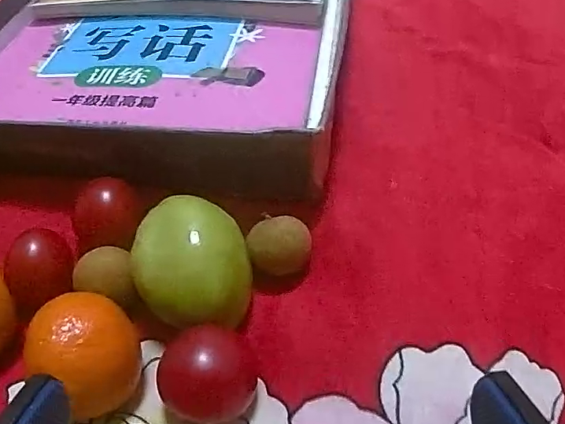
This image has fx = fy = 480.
**Question:** Can I get the width of the red tomato at 206,374? (in inches) Just the number.
**Answer:** 1.2

**Question:** For this photo, is the red tomato at 206,374 or the kiwi at 280,243 closer to the camera?
**Answer:** red tomato

**Question:** What's the distance between the green apple at 189,257 and the red tomato at 206,374? (in inches) Just the number.
**Answer:** 1.5

